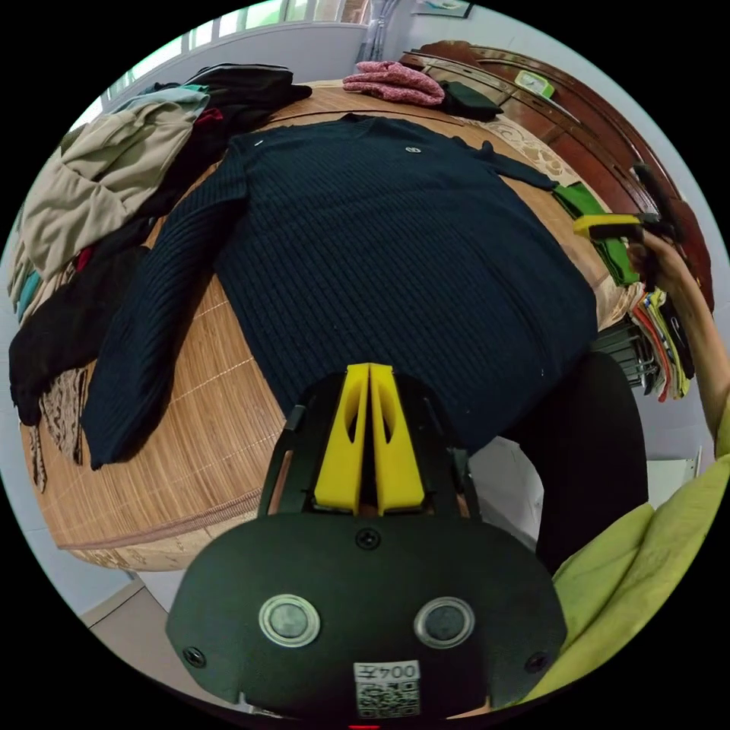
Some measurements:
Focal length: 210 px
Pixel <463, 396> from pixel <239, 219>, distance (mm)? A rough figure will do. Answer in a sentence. They're about 383 millimetres apart.
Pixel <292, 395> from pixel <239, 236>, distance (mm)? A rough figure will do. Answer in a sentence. They're about 235 millimetres apart.
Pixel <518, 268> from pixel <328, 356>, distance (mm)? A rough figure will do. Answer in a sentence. They're about 329 millimetres apart.
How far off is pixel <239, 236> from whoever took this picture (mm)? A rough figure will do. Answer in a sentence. The depth is 227 millimetres.
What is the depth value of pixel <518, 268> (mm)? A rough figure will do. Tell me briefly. Maybe 271 millimetres.
